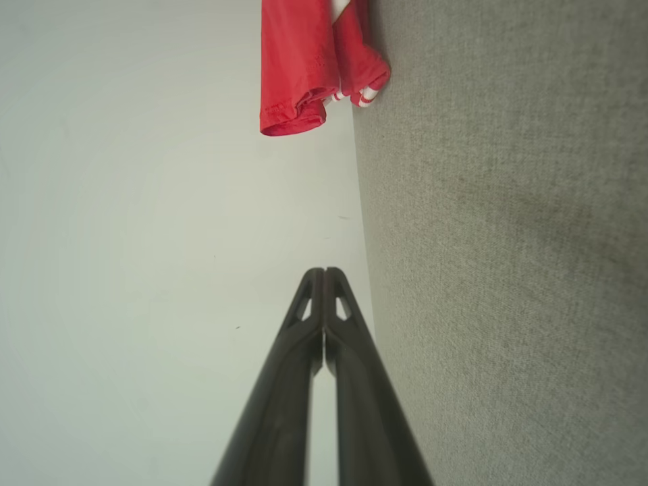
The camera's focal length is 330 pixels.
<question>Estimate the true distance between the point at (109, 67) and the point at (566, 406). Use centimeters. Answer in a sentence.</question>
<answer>The distance separating the point at (109, 67) and the point at (566, 406) is roughly 57.7cm.</answer>
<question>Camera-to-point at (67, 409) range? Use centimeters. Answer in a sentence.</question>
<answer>The z-distance from the camera to the point at (67, 409) is 66.9cm.</answer>
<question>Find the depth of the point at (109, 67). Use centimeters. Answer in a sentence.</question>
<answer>The distance between the lens and the point at (109, 67) is 43.6cm.</answer>
